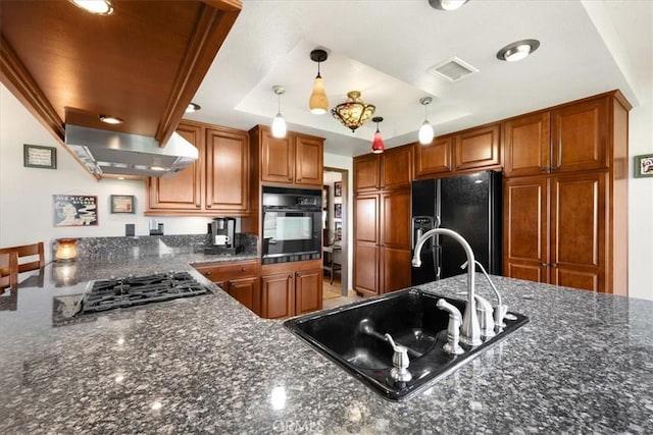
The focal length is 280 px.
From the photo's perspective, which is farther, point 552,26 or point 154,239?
point 154,239

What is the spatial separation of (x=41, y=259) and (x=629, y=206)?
15.4 feet

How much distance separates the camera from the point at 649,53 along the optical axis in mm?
1882

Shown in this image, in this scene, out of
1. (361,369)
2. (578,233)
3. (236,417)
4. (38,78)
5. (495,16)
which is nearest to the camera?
(236,417)

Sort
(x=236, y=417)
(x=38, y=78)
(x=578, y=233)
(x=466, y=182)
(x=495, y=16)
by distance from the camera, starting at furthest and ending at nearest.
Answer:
1. (x=466, y=182)
2. (x=578, y=233)
3. (x=495, y=16)
4. (x=38, y=78)
5. (x=236, y=417)

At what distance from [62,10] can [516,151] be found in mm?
3080

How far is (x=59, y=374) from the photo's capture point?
664 millimetres

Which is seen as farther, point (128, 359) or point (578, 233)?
point (578, 233)

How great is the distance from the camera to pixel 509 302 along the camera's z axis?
1.29m

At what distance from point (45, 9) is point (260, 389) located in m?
0.94

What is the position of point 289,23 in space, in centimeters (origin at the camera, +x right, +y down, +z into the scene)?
(-18, -94, 136)

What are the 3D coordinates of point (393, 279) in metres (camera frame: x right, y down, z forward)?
(0.89, 0.83, 3.72)

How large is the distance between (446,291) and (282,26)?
5.19ft

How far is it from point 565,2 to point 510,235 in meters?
1.91

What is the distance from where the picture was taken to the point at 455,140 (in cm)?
304

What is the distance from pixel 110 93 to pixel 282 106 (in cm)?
194

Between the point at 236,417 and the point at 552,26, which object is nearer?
the point at 236,417

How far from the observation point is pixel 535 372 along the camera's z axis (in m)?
0.69

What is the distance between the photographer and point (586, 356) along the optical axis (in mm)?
774

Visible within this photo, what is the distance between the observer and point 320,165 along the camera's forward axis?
333 cm

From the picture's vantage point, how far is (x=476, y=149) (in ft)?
9.43

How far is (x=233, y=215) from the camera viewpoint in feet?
10.3

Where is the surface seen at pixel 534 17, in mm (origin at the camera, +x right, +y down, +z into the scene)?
(965, -929, 1297)
